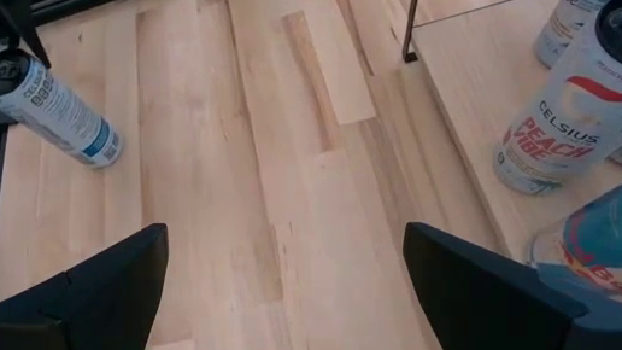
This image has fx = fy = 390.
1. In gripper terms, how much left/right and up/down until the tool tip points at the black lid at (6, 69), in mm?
left by 231 millimeters and up by 18 millimeters
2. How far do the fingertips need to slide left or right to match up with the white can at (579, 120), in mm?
right by 170 millimeters
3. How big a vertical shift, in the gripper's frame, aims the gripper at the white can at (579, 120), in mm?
up by 6 millimeters
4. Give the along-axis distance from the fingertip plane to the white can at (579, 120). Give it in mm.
117 millimeters
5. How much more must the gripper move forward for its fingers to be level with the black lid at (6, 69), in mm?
260 millimeters
